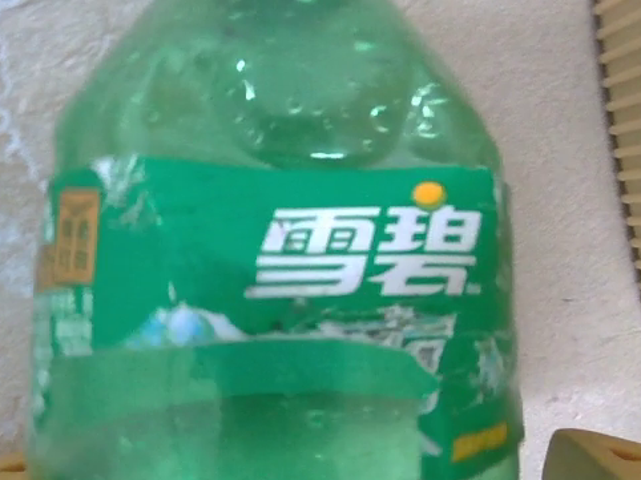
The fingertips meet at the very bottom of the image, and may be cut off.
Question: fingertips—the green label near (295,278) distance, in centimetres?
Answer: 5.0

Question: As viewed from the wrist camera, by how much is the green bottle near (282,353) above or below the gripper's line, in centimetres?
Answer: 3.9 up

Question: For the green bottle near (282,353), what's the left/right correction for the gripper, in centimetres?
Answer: 0.4 left

